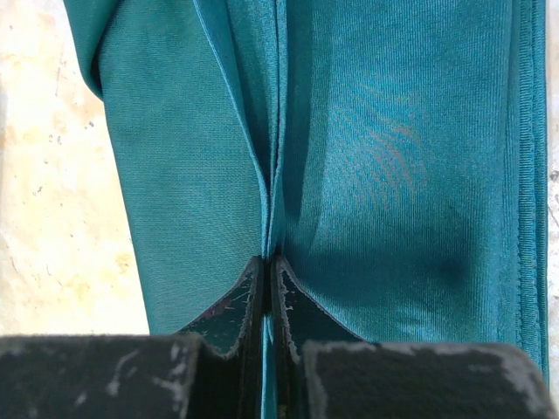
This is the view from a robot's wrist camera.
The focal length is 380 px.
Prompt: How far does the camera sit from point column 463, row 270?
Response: around 12.1 centimeters

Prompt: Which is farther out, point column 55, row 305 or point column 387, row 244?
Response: point column 55, row 305

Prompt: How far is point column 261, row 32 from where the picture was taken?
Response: around 13.2 centimeters

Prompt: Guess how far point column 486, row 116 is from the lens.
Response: around 10.9 centimeters

